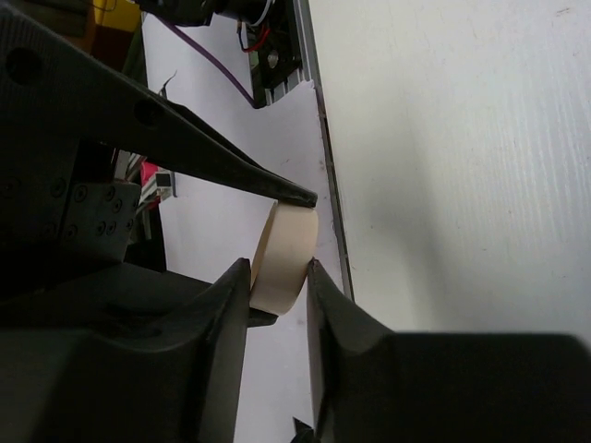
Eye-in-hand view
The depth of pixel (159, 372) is 48 mm.
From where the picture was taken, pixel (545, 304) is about 215 mm away.
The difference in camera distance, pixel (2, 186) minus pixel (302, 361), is -318 mm.
